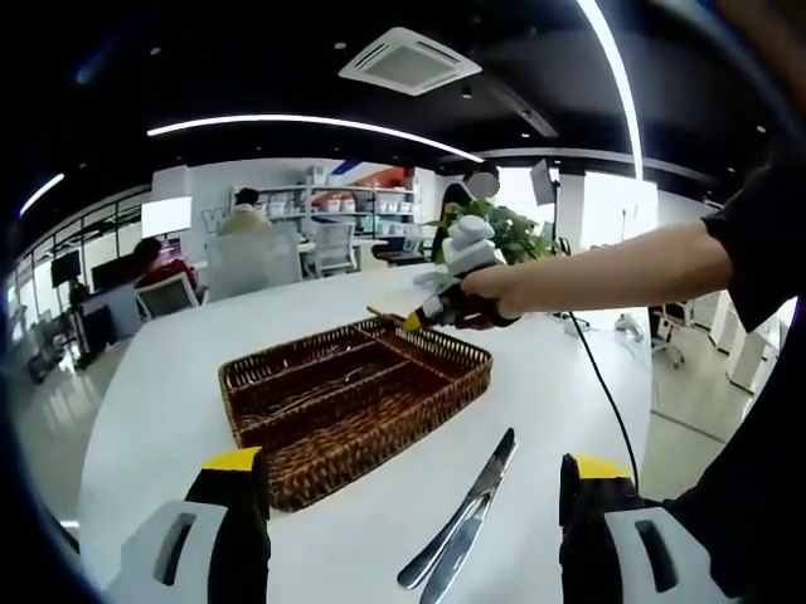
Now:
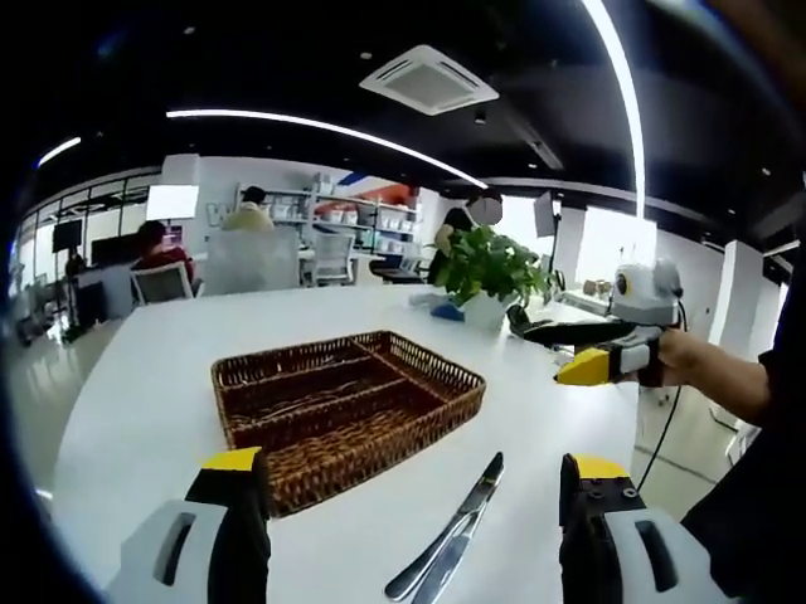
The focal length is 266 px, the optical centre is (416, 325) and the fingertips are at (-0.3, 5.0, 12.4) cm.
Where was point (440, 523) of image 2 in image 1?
[453, 507]
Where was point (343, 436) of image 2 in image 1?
[351, 424]
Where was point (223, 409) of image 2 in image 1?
[231, 411]
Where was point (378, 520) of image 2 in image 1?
[389, 507]
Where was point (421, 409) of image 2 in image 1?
[428, 390]
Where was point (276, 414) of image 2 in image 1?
[284, 410]
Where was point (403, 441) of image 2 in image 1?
[410, 424]
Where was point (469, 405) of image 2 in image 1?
[476, 382]
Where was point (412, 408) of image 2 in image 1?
[420, 389]
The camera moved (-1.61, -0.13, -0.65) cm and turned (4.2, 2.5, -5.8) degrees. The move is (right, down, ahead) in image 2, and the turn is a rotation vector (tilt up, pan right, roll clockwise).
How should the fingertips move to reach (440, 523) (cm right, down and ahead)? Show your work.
In image 1: (453, 507)
Lens distortion: too large to triangulate
Depth ≈ 19.8 cm
Right of the camera ≈ 2.2 cm
Down from the camera ≈ 18.5 cm
From the fingertips = (right, down, depth) - fingertips = (2.2, 18.5, 19.8) - (-0.3, 5.0, 12.4) = (2.5, 13.5, 7.4) cm
Between the fingers? no
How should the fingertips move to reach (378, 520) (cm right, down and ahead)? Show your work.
In image 1: (389, 507)
Lens distortion: noticeable, but triangulation still works here
Corrected for the turn = (389, 507) rotated by (-4.2, -2.5, 5.8) degrees = (355, 534)
Shift in x = 355 - 378 = -23 px
Pixels from centre = 355 - 416 = -61 px
Depth = (focal length × move right - pixels from centre × move ahead) / shift = (266 × (-1.61) - (-61) × (-0.65)) / (-23) = (-428.26 - 39.65) / (-23) = -467.91 / (-23) = 20.3 cm
Right of the camera ≈ -3.7 cm
Down from the camera ≈ 18.6 cm
From the fingertips = (right, down, depth) - fingertips = (-3.7, 18.6, 20.3) - (-0.3, 5.0, 12.4) = (-3.4, 13.6, 7.9) cm
Between the fingers? no
